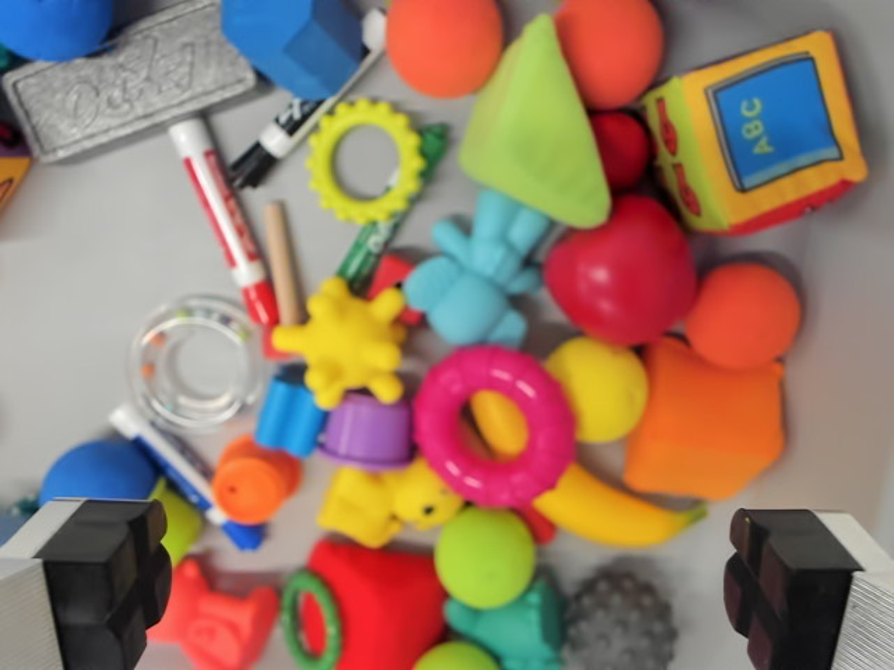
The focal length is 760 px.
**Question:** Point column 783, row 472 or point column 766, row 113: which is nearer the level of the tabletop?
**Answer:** point column 783, row 472

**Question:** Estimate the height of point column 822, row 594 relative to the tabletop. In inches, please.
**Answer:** 13.2 in

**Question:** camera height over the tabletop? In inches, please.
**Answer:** 16.4 in

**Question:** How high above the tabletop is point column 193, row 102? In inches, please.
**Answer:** 0.9 in

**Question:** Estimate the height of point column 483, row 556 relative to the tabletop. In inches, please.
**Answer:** 1.9 in

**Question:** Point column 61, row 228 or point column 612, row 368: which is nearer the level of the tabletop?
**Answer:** point column 61, row 228

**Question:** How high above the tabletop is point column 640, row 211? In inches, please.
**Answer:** 2.0 in

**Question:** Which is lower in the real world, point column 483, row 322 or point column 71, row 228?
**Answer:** point column 71, row 228

